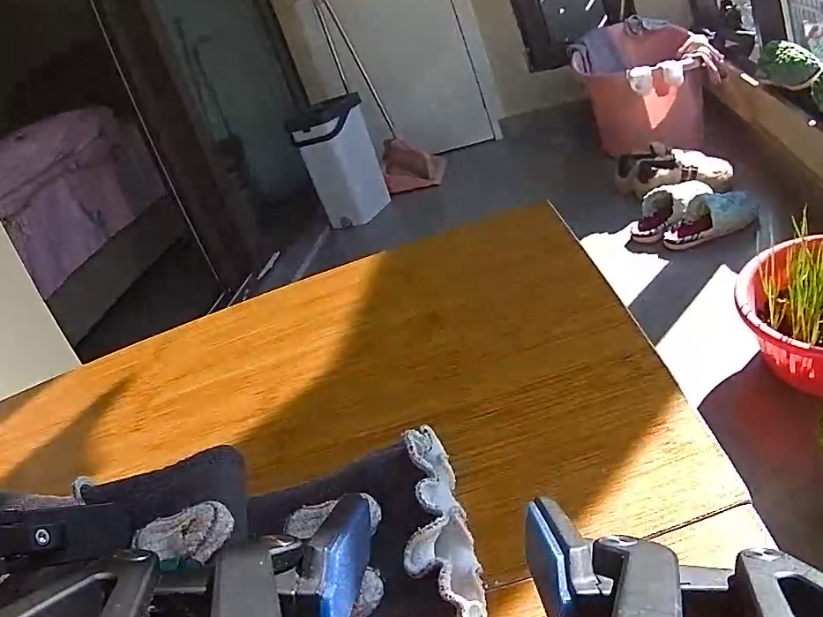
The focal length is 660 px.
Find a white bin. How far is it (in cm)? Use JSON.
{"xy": [332, 137], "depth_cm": 193.6}
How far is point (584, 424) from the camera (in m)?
0.235
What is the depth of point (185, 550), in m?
0.190
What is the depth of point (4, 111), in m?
1.586
